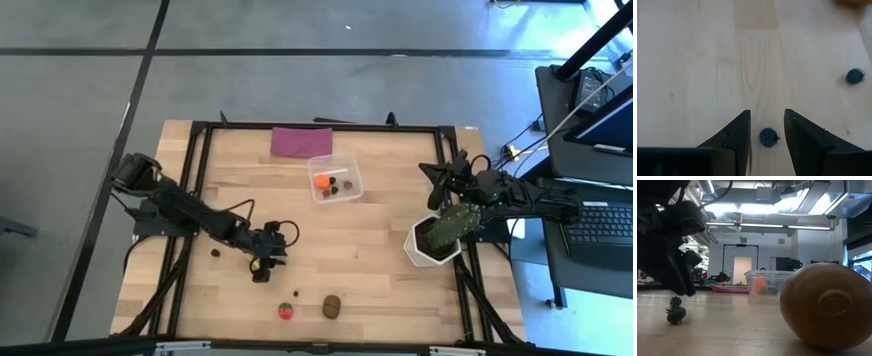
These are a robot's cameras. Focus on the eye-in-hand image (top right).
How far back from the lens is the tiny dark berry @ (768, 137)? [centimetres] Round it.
13 centimetres
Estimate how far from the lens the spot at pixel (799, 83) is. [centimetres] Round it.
15 centimetres
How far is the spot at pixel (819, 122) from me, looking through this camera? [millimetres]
141 millimetres
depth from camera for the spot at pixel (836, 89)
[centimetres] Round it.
16 centimetres
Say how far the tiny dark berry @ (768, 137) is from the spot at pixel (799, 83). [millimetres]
59 millimetres
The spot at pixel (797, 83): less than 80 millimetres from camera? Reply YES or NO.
NO
